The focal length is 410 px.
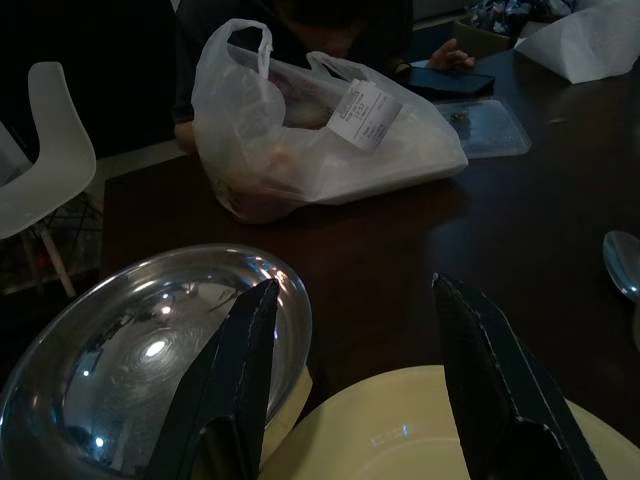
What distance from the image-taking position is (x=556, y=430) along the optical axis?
0.06m

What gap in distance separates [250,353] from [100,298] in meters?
0.23

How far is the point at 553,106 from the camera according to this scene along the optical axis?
0.53 metres

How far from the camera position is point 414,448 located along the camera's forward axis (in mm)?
225

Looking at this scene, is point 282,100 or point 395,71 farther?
point 395,71

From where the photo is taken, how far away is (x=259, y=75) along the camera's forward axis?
426 mm

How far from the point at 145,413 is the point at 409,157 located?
1.010ft

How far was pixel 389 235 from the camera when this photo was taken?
38.0cm

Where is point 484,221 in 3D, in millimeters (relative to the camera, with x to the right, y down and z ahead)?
(146, -17, 374)

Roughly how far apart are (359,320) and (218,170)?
214 mm

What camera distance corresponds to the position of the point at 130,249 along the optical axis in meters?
0.42

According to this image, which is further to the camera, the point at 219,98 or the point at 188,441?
the point at 219,98

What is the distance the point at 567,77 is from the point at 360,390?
0.56 meters

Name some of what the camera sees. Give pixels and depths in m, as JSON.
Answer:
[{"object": "bowl", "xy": [150, 350], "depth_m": 0.248}]

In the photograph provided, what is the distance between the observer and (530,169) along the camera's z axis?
1.391 feet

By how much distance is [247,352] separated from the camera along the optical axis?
7.9cm

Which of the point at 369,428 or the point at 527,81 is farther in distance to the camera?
the point at 527,81

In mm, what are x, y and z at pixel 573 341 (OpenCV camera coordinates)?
(162, 66, 266)
